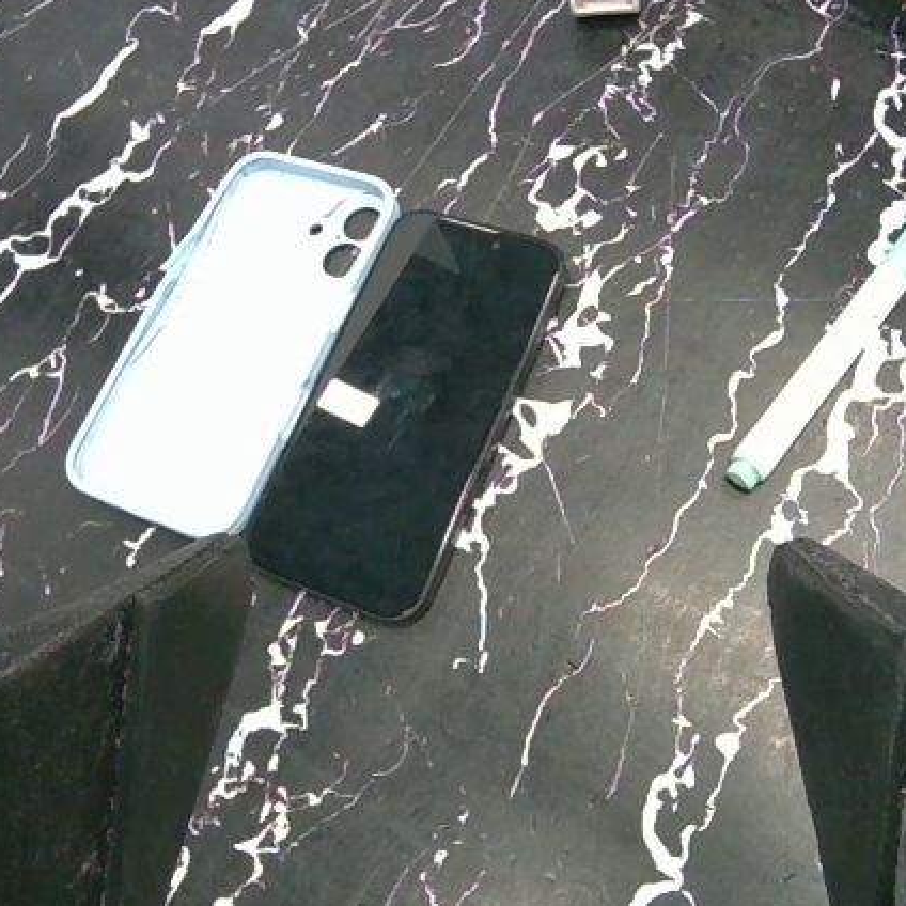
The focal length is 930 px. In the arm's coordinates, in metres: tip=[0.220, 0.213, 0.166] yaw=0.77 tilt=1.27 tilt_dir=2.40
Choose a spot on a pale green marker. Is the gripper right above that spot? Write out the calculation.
Pale green marker: at (849, 336)
Where the gripper would land: (606, 690)
Offset right in the picture ≈ 0.087 m
Offset up in the picture ≈ 0.112 m
Picture right, in the arm's axes = (cos(yaw), sin(yaw)) = (cos(0.77), sin(0.77)) = (0.718, 0.696)
Picture up, in the arm's axes = (-sin(yaw), cos(yaw)) = (-0.696, 0.718)
Move = offset right × picture right + offset up × picture up = 0.087 × (0.718, 0.696) + 0.112 × (-0.696, 0.718) = (-0.015, 0.141) m
New position = tip + move = (0.220, 0.213) + (-0.015, 0.141) = (0.205, 0.354) m
Distance to move = √((-0.015)² + 0.141²) = 0.142 m
Lined up (within 0.02 m)? 0.142 ≥ 0.02, so no
